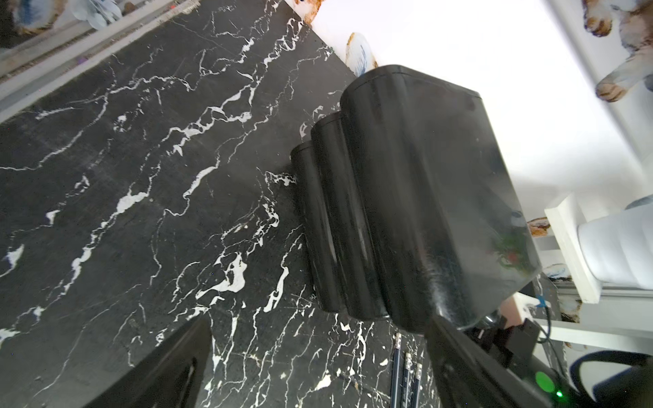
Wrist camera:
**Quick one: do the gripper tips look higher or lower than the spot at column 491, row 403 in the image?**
Higher

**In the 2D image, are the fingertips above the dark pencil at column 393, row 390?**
Yes

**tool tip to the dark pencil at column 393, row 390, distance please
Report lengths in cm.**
About 31 cm

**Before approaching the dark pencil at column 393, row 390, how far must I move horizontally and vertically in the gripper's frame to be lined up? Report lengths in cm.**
Right: 10 cm, down: 27 cm

